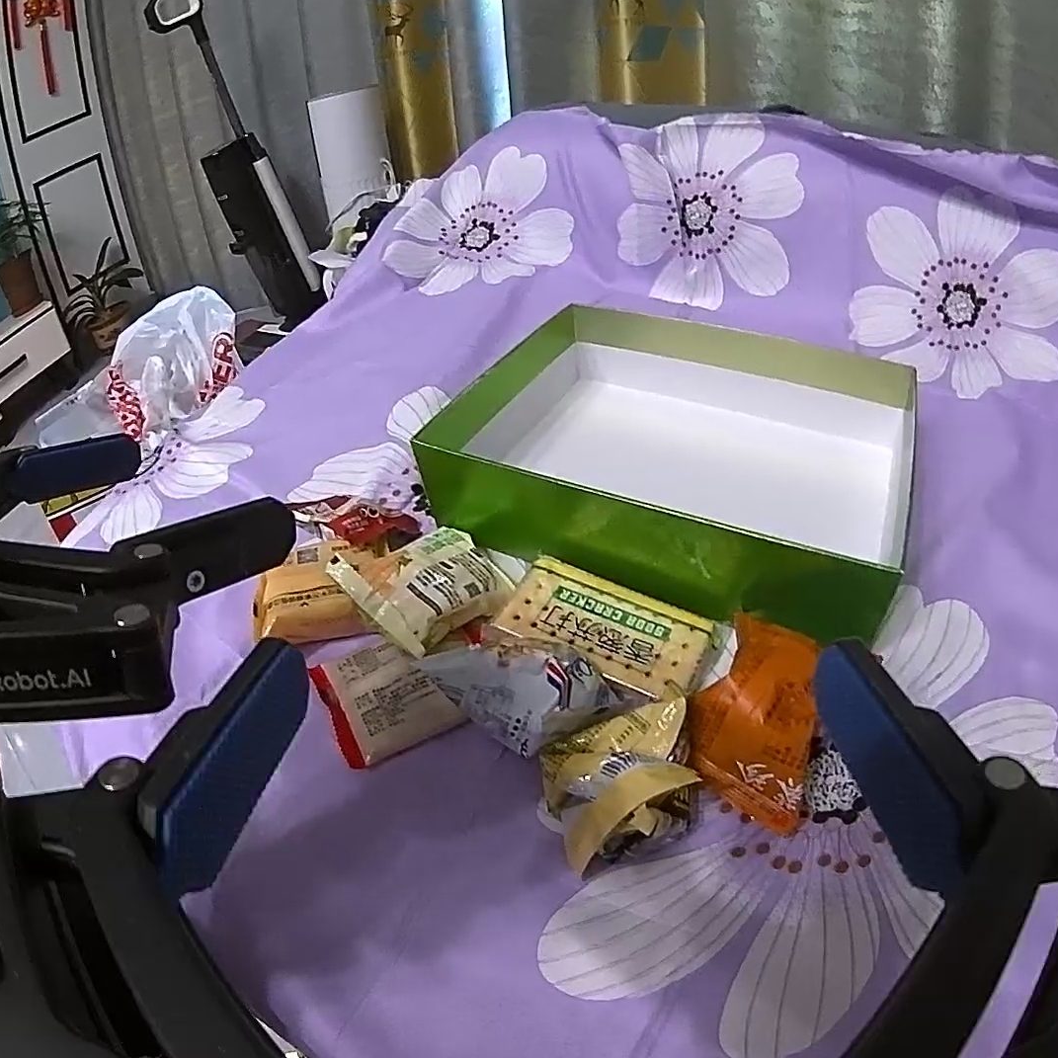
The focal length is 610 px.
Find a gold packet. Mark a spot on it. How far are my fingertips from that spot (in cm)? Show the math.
Where the fingertips would meet: at (574, 637), depth ≈ 12.9 cm
Gold packet: at (645, 643), depth ≈ 28.1 cm
Ahead = object depth − fingertip depth = 28.1 − 12.9 = 15.2 cm
Right of the fingertips ≈ 3.5 cm
Down from the fingertips ≈ 4.6 cm
Straight-line distance = √(ahead² + right² + down²) = √(15.2² + 3.5² + 4.6²) = 16.3 cm
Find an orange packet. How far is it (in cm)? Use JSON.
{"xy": [755, 723], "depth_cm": 21.3}
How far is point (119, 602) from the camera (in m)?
0.089
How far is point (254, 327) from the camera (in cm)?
160.4
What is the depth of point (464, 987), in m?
0.167
